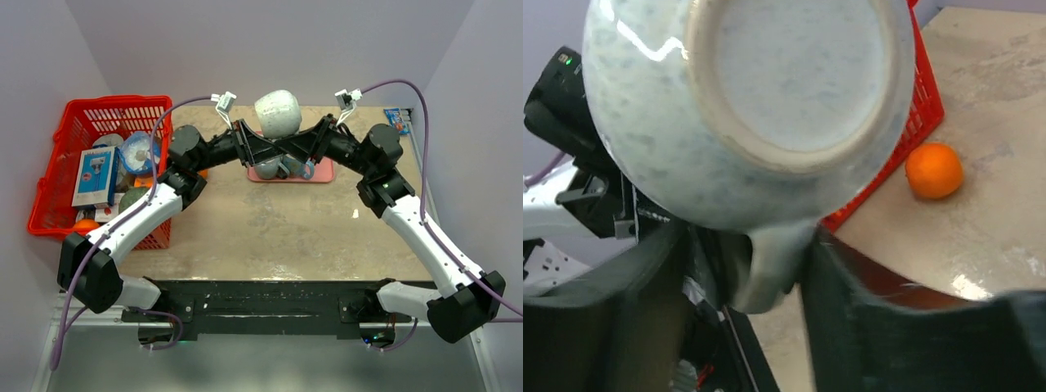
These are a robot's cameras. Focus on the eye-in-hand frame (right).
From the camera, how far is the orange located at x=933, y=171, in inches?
Close to 20.0 inches.

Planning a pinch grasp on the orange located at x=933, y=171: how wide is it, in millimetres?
Roughly 71 millimetres.

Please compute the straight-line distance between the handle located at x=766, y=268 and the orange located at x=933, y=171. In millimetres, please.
The distance is about 470 millimetres.

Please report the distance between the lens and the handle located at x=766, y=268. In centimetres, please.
The camera is 10.8 centimetres from the handle located at x=766, y=268.

